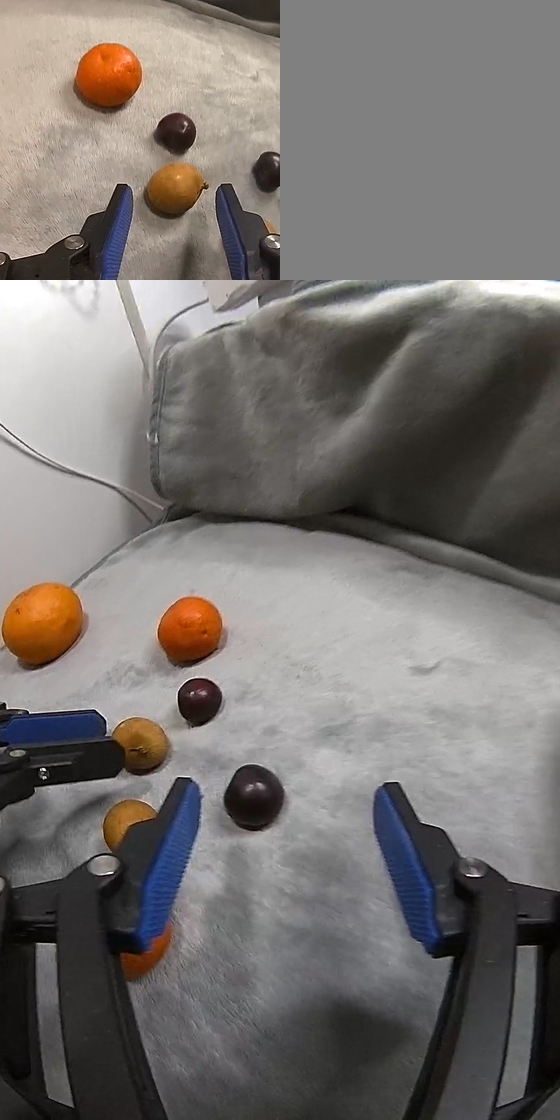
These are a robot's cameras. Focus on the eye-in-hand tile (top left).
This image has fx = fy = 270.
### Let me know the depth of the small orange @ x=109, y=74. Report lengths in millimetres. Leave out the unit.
149

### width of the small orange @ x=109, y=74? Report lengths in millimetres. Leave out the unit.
41

